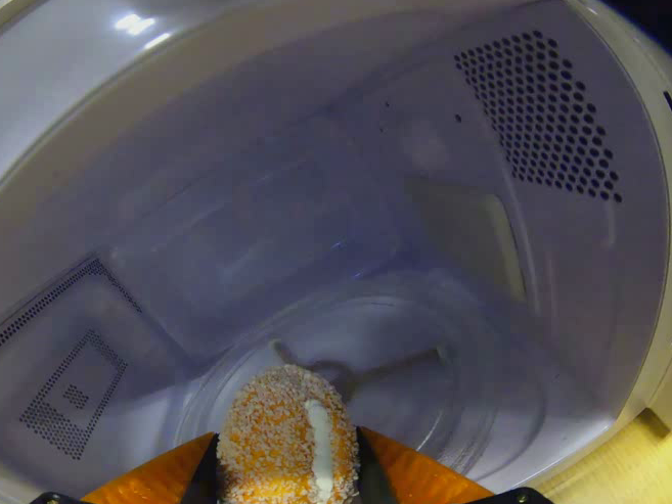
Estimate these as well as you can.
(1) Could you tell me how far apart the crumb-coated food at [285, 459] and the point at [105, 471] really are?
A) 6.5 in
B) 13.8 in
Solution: A) 6.5 in
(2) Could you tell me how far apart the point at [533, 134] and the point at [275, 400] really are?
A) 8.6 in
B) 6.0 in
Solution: B) 6.0 in
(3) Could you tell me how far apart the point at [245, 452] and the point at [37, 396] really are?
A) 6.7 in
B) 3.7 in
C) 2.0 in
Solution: A) 6.7 in
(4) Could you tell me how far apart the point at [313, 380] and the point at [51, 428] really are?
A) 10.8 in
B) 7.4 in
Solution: B) 7.4 in
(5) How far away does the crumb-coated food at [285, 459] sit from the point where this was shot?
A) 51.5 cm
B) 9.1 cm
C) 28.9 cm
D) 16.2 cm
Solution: B) 9.1 cm
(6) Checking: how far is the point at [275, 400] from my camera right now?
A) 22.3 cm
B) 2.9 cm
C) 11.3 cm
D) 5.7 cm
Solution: C) 11.3 cm
